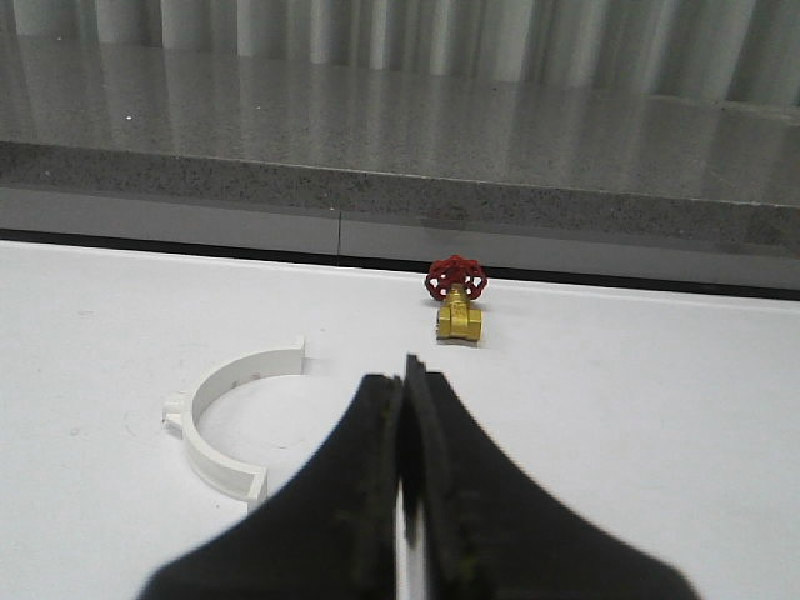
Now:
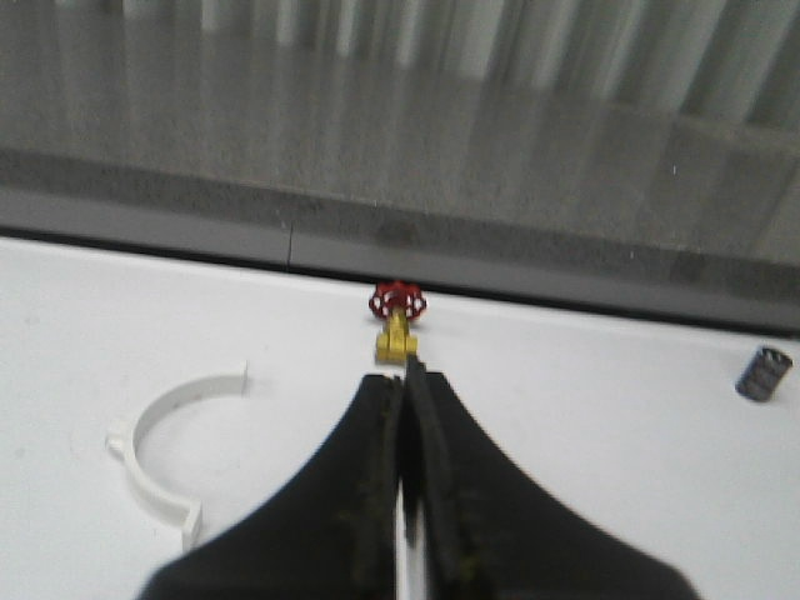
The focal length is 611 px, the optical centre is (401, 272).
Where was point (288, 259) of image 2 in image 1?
[338, 251]
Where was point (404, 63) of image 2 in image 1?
[438, 71]
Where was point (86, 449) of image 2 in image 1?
[143, 426]
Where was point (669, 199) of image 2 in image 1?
[733, 165]
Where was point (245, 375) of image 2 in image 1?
[303, 354]
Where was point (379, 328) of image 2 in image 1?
[438, 308]
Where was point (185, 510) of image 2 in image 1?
[249, 481]
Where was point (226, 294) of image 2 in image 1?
[277, 282]
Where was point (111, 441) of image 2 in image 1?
[169, 415]
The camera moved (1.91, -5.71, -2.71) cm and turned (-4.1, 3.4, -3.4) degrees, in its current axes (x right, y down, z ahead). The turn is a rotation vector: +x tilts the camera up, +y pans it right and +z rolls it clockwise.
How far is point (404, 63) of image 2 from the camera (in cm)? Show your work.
Match in image 1: (438, 71)
Lens distortion: small
With the camera's turn undone = (438, 71) rotated by (4.1, -3.4, 3.4) degrees = (416, 23)
Shift in y = 23 - 63 = -40 px
Pixels from centre = 23 - 272 = -249 px
Depth = (focal length * move down - pixels from centre * move ahead) / shift = (611 * (-5.71) - (-249) * (-2.71)) / (-40) = (-3488.81 - 674.79) / (-40) = -4163.6 / (-40) = 104.1 cm
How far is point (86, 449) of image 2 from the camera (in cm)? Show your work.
Match in image 1: (143, 426)
Lens distortion: small
With the camera's turn undone = (143, 426) rotated by (4.1, -3.4, 3.4) degrees = (96, 367)
Shift in y = 367 - 449 = -82 px
Pixels from centre = 367 - 272 = 95 px
Depth = (focal length * move down - pixels from centre * move ahead) / shift = (611 * (-5.71) - 95 * (-2.71)) / (-82) = (-3488.81 - (-257.45)) / (-82) = -3231.36 / (-82) = 39.4 cm
